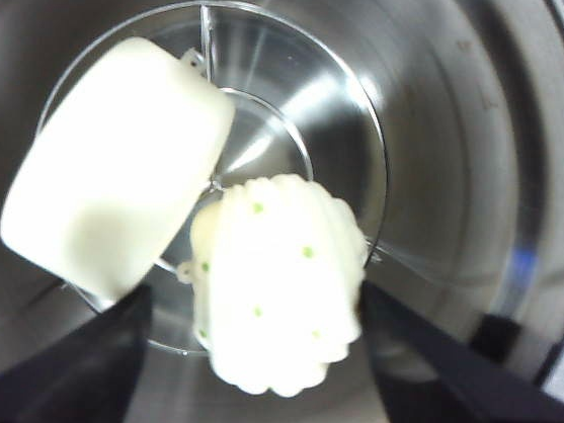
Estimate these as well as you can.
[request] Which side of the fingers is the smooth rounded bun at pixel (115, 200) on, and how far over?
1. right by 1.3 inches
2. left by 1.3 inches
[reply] 2
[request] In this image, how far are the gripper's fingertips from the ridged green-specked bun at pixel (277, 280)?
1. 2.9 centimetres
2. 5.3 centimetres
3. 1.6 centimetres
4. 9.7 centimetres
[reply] 3
